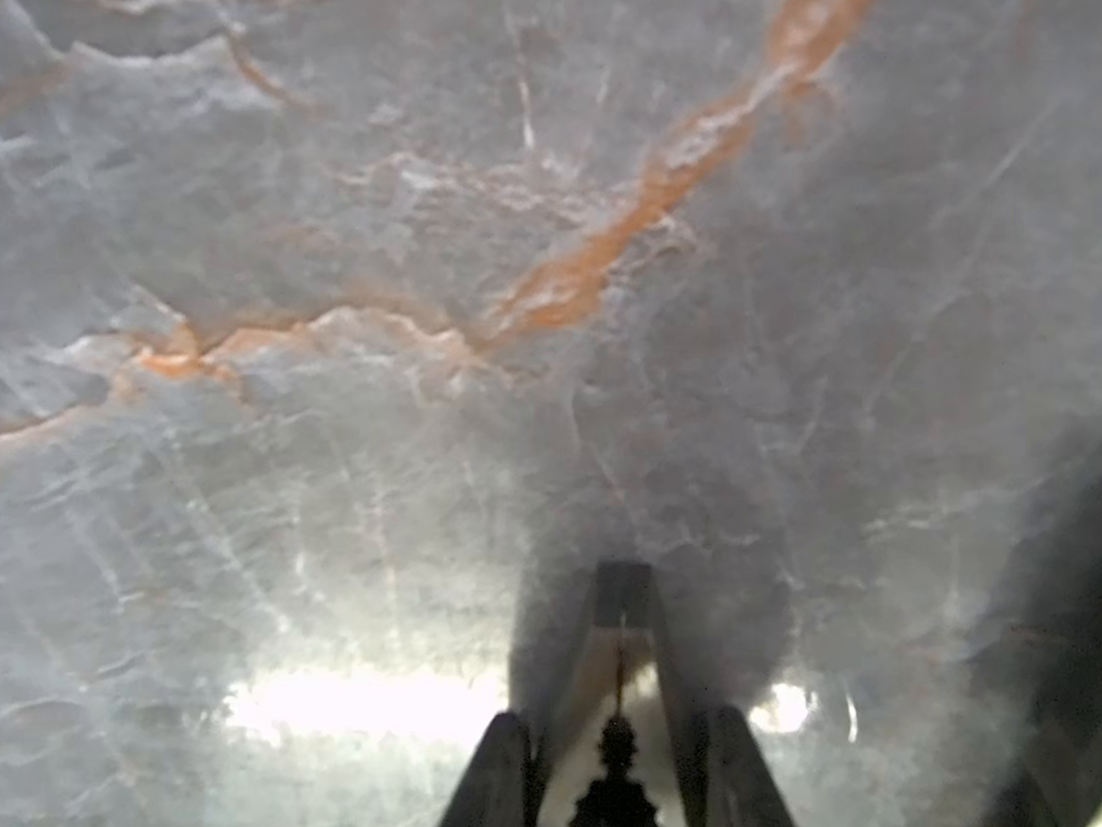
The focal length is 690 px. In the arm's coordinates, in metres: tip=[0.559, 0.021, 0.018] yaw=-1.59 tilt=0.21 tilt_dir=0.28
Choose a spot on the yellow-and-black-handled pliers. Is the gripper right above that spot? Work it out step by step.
Yellow-and-black-handled pliers: at (612, 791)
Where the gripper would land: (608, 758)
Offset right in the picture ≈ 0.001 m
Offset up in the picture ≈ 0.006 m, after correcting for the viewing angle (in raw pixels, the point is below the landing spot)
Picture right, in the arm's axes = (cos(yaw), sin(yaw)) = (cos(-1.59), sin(-1.59)) = (-0.019, -1.000)
Picture up, in the arm's axes = (-sin(yaw), cos(yaw)) = (1.000, -0.019)
Move = offset right × picture right + offset up × picture up = 0.001 × (-0.019, -1.000) + 0.006 × (1.000, -0.019) = (0.006, -0.001) m
New position = tip + move = (0.559, 0.021) + (0.006, -0.001) = (0.565, 0.020) m
Length of the move = √(0.006² + (-0.001)²) = 0.006 m
Lined up (within 0.02 m)? 0.006 < 0.02, so yes
